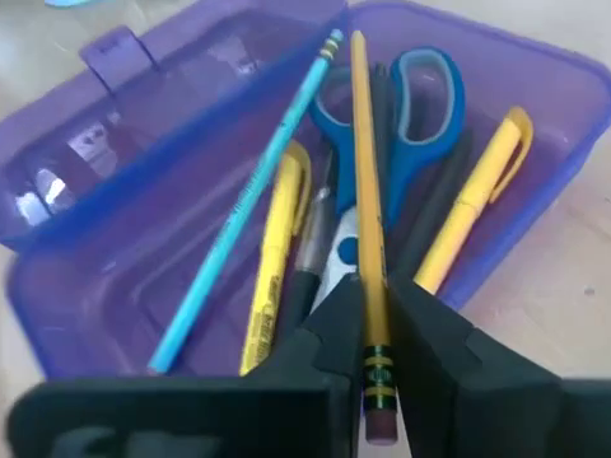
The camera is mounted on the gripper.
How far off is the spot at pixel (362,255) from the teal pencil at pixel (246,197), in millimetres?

83 mm

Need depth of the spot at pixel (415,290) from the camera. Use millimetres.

93 mm

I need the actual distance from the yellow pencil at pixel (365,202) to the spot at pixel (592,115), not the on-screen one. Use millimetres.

144 mm

